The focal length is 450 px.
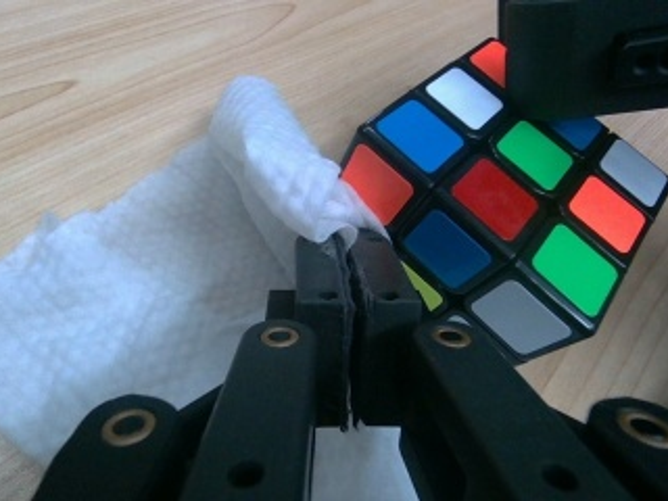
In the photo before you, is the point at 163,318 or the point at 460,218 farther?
the point at 163,318

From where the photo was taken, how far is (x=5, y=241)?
0.358 ft

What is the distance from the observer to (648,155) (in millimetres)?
217

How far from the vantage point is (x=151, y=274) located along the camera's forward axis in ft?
0.382

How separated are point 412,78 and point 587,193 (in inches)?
4.50

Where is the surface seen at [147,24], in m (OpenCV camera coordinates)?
(-0.068, -0.083, 0.160)

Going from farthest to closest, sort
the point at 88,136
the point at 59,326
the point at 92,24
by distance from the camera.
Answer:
the point at 92,24, the point at 88,136, the point at 59,326

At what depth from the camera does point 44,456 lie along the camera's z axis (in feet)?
0.300

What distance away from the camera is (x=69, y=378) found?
0.323 feet

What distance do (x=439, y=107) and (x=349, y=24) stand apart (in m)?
0.122

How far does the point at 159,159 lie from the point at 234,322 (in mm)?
59

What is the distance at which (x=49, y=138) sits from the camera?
0.126 metres

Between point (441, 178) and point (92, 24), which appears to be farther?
point (92, 24)

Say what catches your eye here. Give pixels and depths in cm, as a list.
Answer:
- white wipe [136, 303]: 11.1 cm
- cube [499, 197]: 9.0 cm

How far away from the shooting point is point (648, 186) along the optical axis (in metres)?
0.104

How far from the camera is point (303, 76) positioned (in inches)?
6.78

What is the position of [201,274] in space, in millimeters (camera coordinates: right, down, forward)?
(-36, 7, 121)

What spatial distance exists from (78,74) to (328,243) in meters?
0.116
